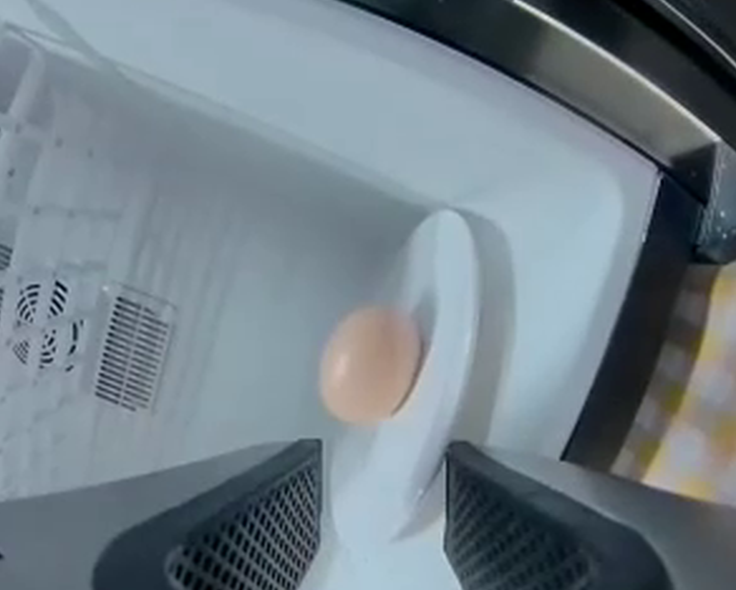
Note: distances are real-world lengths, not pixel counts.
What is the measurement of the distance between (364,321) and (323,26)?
11.0 centimetres

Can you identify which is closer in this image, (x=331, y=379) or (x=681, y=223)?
(x=681, y=223)

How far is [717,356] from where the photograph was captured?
90 mm

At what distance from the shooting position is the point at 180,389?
11.03 inches

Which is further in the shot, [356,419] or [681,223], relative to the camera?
[356,419]

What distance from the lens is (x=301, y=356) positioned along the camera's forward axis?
282 millimetres

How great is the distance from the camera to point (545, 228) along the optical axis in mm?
100

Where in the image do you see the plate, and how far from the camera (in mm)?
(417, 369), 145 mm

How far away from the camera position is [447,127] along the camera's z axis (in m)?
0.091

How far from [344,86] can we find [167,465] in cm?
32.4

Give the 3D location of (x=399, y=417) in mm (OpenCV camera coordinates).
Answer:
(12, 49, 151)

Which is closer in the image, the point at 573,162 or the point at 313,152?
the point at 573,162

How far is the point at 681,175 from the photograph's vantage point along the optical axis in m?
0.078

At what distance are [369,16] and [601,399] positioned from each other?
104 millimetres

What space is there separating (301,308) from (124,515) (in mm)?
220

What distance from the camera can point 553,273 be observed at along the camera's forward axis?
3.78 inches

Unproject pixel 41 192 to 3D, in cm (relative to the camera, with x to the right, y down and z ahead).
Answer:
(-16.7, -4.9, 15.6)

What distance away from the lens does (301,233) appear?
26.6cm
